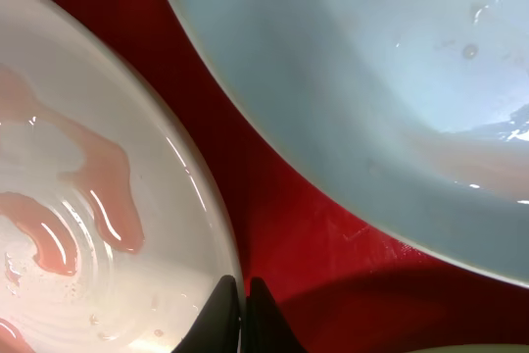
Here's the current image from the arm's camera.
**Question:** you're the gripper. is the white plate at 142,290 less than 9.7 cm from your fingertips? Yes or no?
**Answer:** Yes

